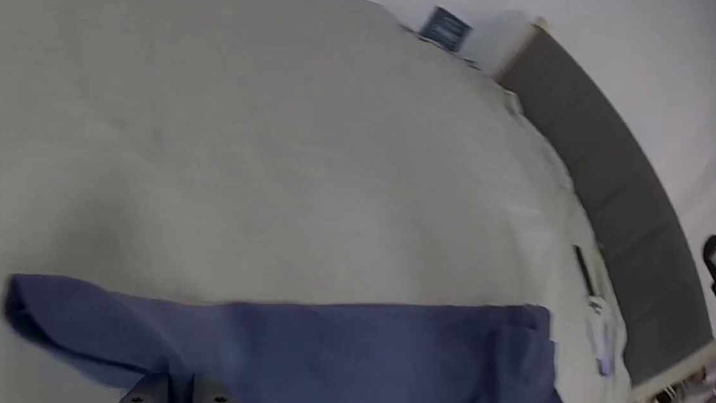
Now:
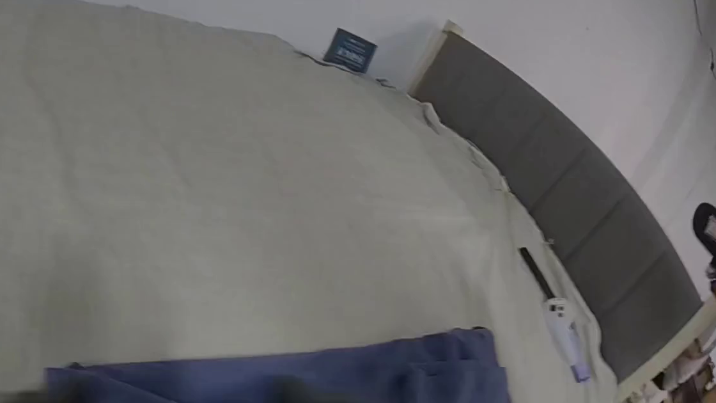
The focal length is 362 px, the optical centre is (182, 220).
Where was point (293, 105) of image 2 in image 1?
[408, 84]
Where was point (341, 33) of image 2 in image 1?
[439, 11]
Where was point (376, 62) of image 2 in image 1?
[468, 44]
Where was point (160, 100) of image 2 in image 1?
[310, 68]
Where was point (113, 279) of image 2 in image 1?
[311, 232]
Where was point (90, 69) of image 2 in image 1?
[243, 29]
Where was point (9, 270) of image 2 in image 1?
[234, 219]
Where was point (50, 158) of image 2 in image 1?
[240, 117]
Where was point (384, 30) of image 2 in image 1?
[479, 14]
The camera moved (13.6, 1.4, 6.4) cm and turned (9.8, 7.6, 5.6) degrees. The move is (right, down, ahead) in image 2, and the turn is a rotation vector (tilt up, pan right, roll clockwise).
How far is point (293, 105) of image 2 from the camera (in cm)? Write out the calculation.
Match in image 1: (408, 84)
Lens distortion: too large to triangulate
Estimated depth ~ 62.7 cm
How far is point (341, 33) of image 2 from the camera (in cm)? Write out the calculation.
Match in image 1: (439, 11)
Lens distortion: too large to triangulate
Estimated depth ~ 103.0 cm
